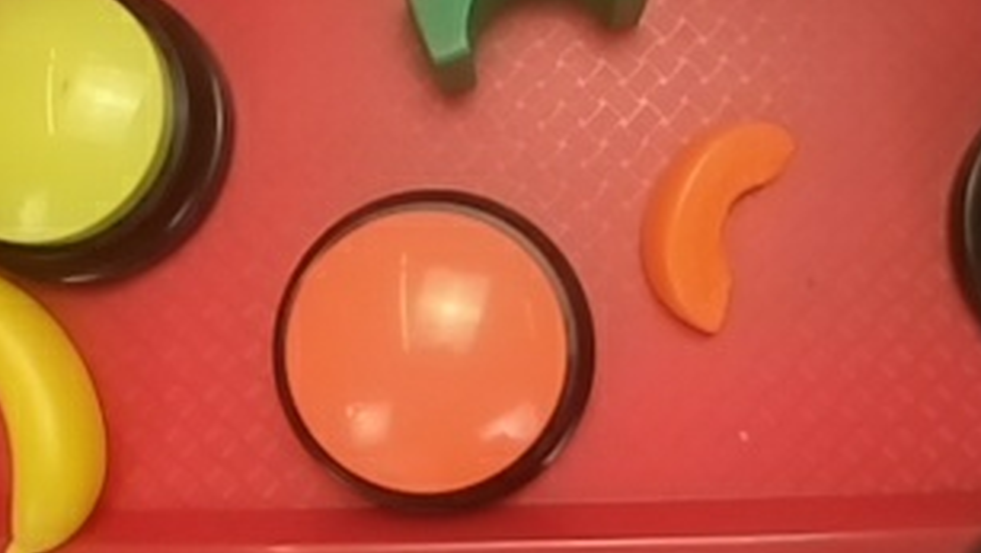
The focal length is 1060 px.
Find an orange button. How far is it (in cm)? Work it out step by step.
Position in the image: (436, 343)
Opposite edges: (276, 350), (589, 350)
Size in the image = 589 − 276 = 313 px
True size ≈ 8.3 cm
Distance = focal length × true size ÷ size in the image = 1060 × 8.3 ÷ 313 = 28.1 cm
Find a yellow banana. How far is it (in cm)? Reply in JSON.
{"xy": [17, 391], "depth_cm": 28.9}
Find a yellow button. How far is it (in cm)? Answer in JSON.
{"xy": [55, 119], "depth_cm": 28.2}
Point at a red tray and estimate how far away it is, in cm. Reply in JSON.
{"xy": [928, 452], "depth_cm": 30.8}
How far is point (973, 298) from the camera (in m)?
0.31
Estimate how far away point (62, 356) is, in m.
0.30
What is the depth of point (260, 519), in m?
0.30
